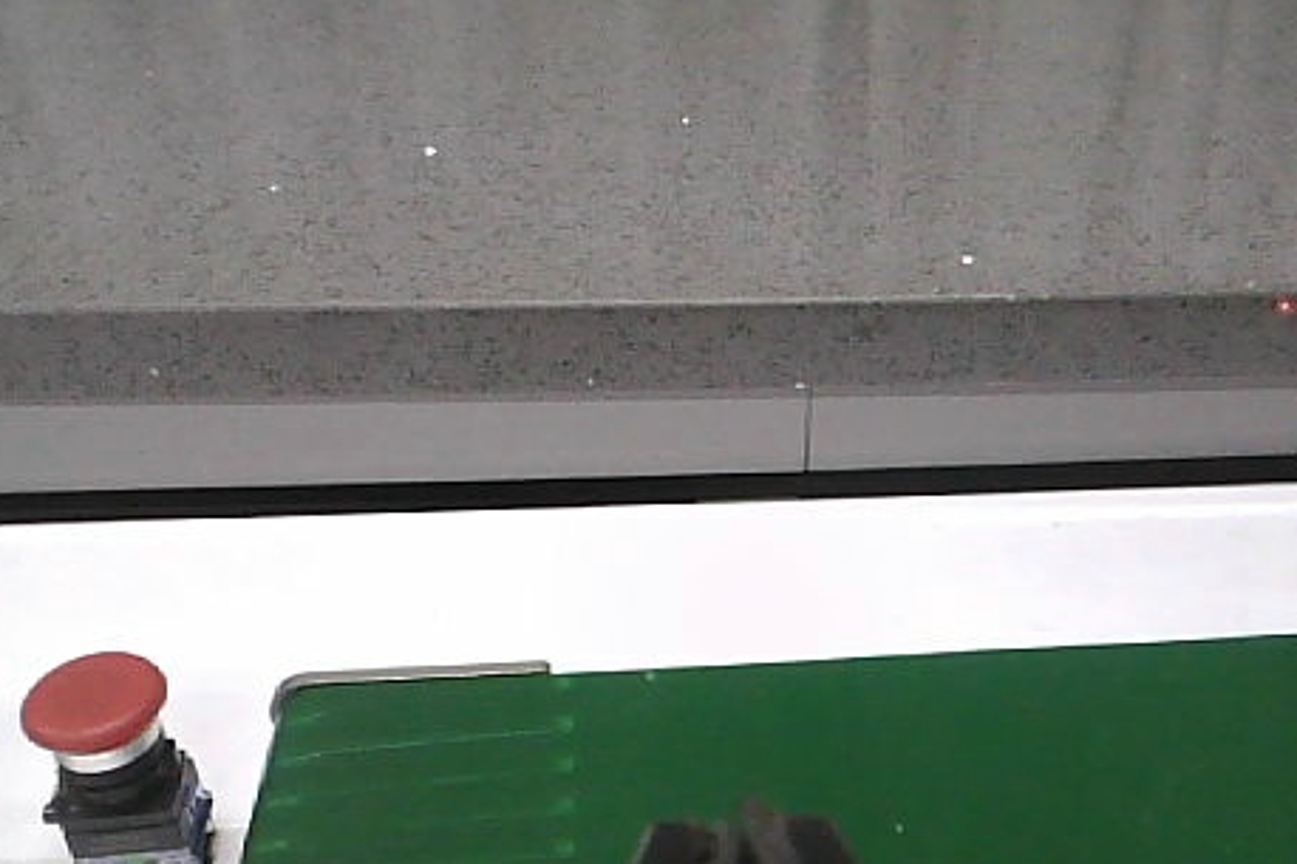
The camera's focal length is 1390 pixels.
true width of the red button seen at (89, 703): 0.037 meters
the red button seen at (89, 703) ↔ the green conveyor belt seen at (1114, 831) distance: 0.280 meters
